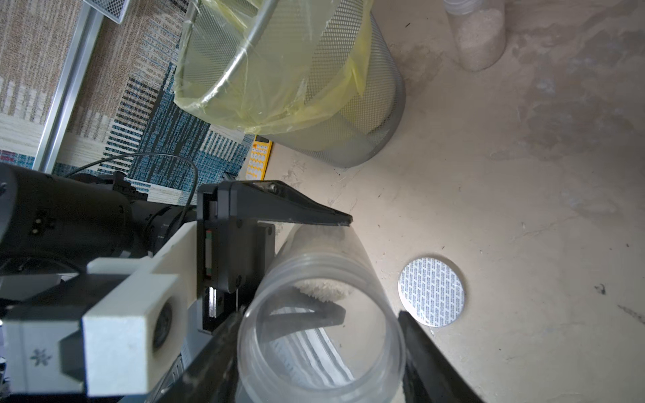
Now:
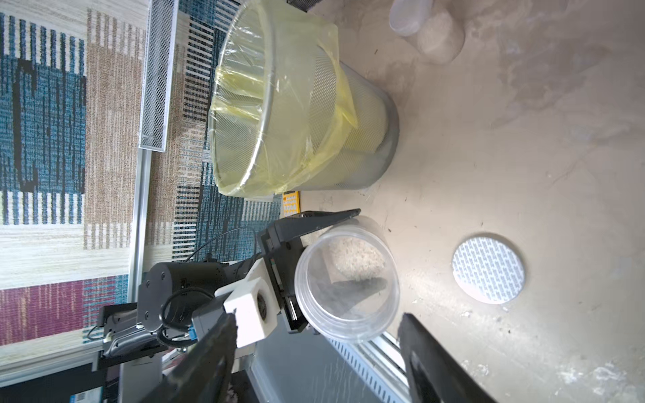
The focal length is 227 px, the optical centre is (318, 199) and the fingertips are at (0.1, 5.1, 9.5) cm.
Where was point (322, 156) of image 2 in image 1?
[313, 111]
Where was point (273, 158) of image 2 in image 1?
[253, 85]
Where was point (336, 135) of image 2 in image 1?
[337, 94]
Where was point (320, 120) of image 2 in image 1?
[325, 66]
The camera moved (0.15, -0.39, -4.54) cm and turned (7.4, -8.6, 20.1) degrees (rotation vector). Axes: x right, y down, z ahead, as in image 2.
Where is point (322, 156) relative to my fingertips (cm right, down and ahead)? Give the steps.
In image 1: (313, 111)
Lens distortion: small, but non-square pixels can throw off triangulation
Depth by eye ≈ 32.2 cm
Right of the camera ≈ 0.5 cm
Down from the camera ≈ -5.7 cm
Offset = (right, down, depth) − fingertips = (0.5, -5.7, 32.2) − (0.1, 5.1, 9.5) = (0.4, -10.8, 22.7) cm
Between the fingers? no
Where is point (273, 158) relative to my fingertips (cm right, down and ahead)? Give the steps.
In image 1: (253, 85)
Lens distortion: small, but non-square pixels can throw off triangulation
Depth by eye ≈ 28.0 cm
Right of the camera ≈ -5.6 cm
Down from the camera ≈ -4.7 cm
Offset = (right, down, depth) − fingertips = (-5.6, -4.7, 28.0) − (0.1, 5.1, 9.5) = (-5.7, -9.8, 18.5) cm
Between the fingers? no
